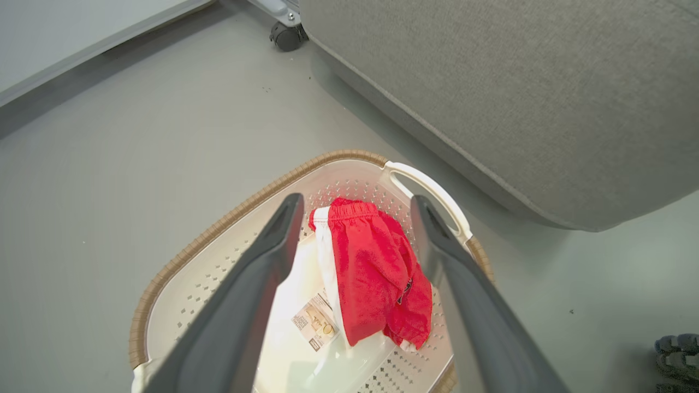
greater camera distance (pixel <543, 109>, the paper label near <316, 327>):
the paper label near <316, 327>
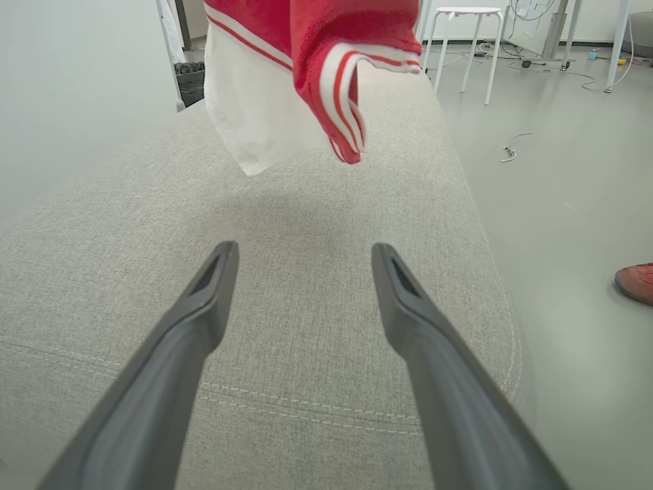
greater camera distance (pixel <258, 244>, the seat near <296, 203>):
the seat near <296, 203>
